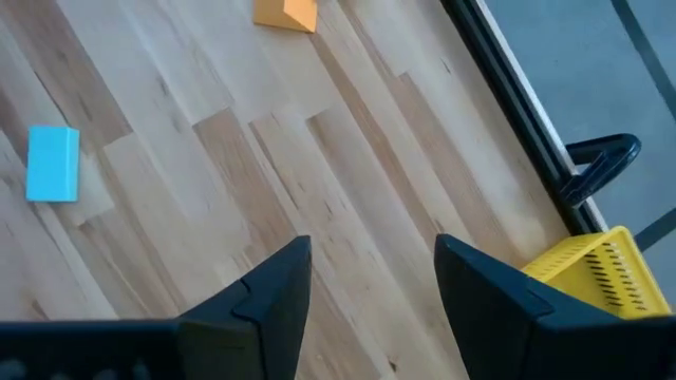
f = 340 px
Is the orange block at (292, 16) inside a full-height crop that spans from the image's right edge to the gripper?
No

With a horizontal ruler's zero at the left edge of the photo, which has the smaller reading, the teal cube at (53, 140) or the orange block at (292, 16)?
The teal cube

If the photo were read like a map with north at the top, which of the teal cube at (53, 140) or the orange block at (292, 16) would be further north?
The orange block

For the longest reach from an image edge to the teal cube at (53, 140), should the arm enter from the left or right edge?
Right

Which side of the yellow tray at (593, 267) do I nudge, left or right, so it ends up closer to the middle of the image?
Right

